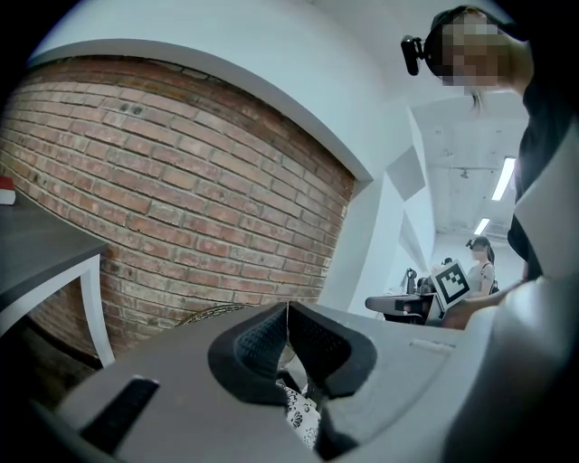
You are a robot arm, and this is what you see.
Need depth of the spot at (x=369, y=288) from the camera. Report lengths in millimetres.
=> 652 millimetres.
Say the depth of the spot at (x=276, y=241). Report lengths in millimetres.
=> 562 millimetres.
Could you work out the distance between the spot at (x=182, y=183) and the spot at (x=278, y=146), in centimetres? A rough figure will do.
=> 39 centimetres.
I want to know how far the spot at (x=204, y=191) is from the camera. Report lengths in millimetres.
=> 400 millimetres.
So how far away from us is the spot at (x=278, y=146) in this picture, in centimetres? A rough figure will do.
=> 51 centimetres.
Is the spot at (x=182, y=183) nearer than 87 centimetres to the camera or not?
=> Yep.
